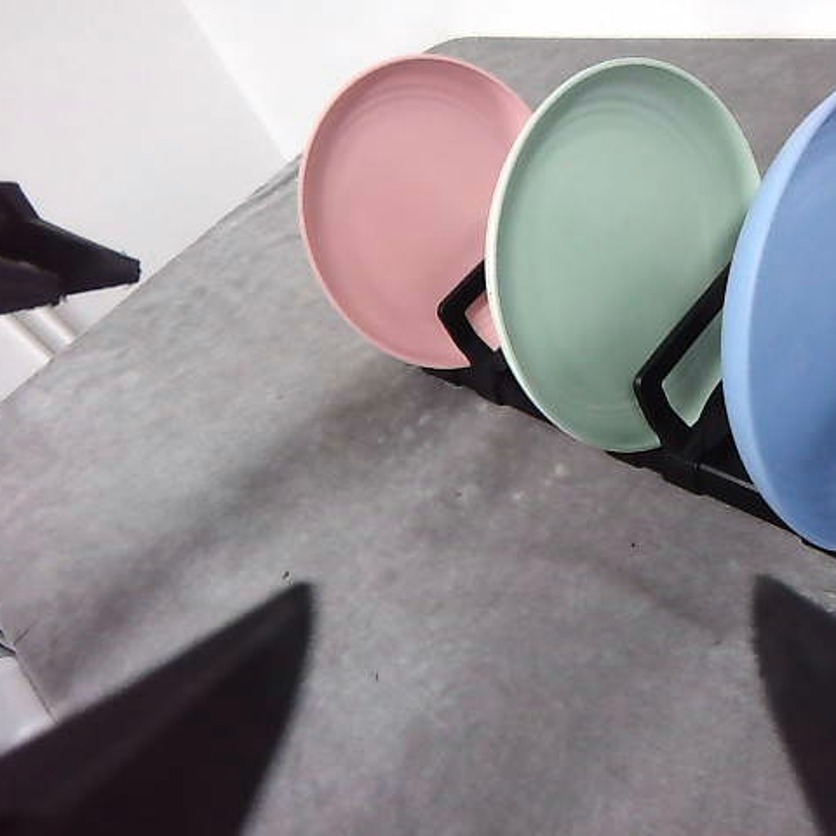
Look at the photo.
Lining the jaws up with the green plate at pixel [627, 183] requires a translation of 2.0 inches right and 1.4 inches up.
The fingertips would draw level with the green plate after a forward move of 13.1 inches.
